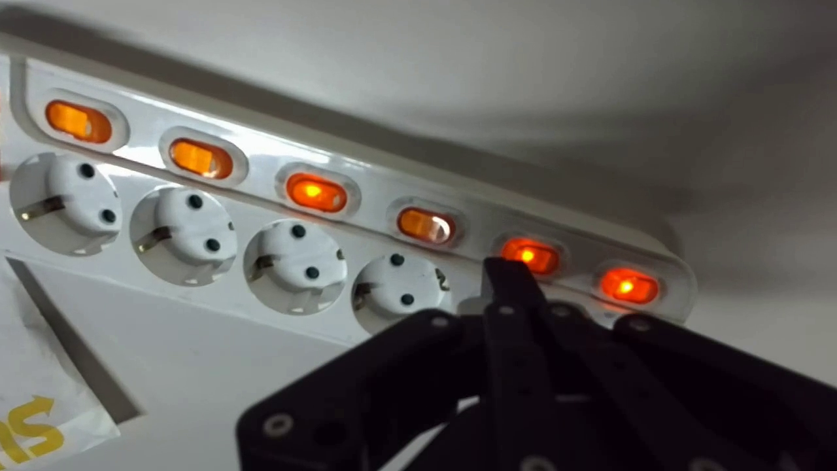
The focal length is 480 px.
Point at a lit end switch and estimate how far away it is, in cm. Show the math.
Position in the image: (629, 286)
Opposite edges: (599, 279), (659, 293)
Span in pixels = sqrt((659 - 599)**2 + (293 - 279)**2) = 62 px
Actual span ~ 2.5 cm
Distance = focal length * actual span / span in pixels = 480 * 2.5 / 62 = 19.4 cm
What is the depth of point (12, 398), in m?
0.23
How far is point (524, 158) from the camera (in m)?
0.20
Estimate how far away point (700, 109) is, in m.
0.20
